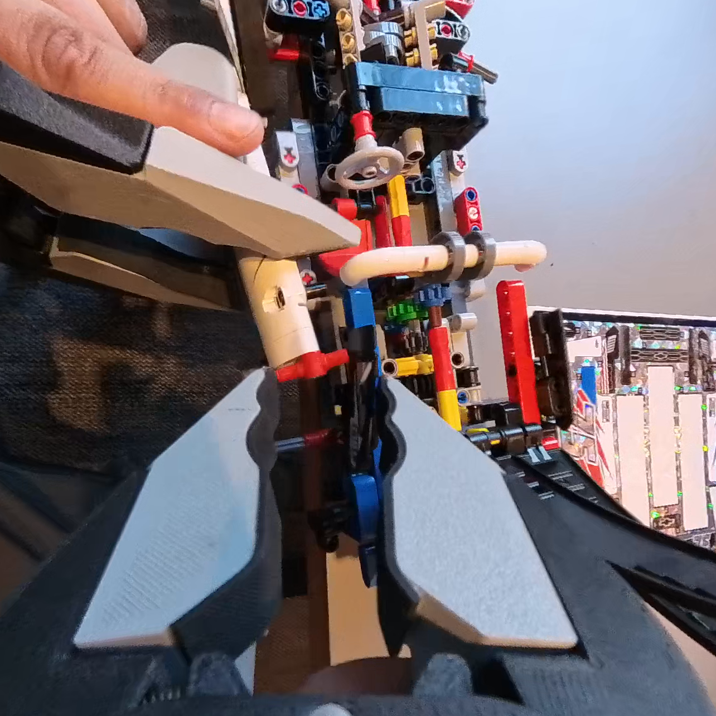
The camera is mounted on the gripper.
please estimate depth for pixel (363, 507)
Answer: approximately 14.8 cm
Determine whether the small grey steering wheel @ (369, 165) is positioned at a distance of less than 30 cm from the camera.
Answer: yes
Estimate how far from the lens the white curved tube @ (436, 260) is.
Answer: approximately 15.3 cm
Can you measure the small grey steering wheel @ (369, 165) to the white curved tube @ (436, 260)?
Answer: approximately 4.1 cm
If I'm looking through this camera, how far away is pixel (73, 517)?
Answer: approximately 27.5 cm
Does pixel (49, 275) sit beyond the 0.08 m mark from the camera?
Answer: yes
